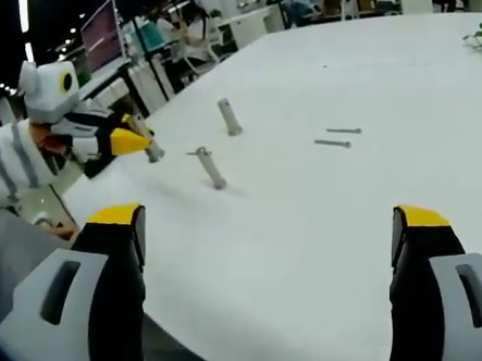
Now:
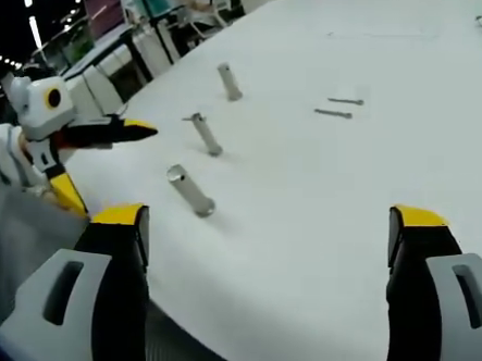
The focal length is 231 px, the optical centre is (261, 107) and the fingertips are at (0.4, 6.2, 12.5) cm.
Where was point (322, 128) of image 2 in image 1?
[322, 158]
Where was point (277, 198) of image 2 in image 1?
[282, 227]
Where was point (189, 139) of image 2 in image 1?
[194, 173]
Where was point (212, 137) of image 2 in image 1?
[216, 170]
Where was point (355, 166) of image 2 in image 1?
[356, 191]
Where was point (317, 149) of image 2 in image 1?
[318, 178]
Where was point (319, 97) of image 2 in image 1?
[317, 128]
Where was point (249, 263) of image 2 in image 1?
[256, 290]
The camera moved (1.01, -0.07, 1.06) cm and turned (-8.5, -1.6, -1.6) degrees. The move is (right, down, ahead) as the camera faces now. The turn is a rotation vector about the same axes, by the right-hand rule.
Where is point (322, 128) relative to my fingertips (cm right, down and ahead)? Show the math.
In image 1: (322, 158)
Lens distortion: small
With the camera's turn undone = (322, 158) rotated by (8.5, 1.6, 1.6) degrees = (327, 125)
Shift in x = 327 − 322 = 5 px, too small to triangulate
Depth by eye ≈ 27.5 cm
Right of the camera ≈ 7.4 cm
Down from the camera ≈ 2.6 cm
Offset = (right, down, depth) − fingertips = (7.4, 2.6, 27.5) − (0.4, 6.2, 12.5) = (7.0, -3.6, 15.0) cm
Between the fingers? no
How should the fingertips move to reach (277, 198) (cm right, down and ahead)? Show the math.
In image 1: (282, 227)
Lens distortion: too large to triangulate
Depth by eye ≈ 21.5 cm
Right of the camera ≈ 1.6 cm
Down from the camera ≈ 9.0 cm
Offset = (right, down, depth) − fingertips = (1.6, 9.0, 21.5) − (0.4, 6.2, 12.5) = (1.2, 2.8, 9.0) cm
Between the fingers? no
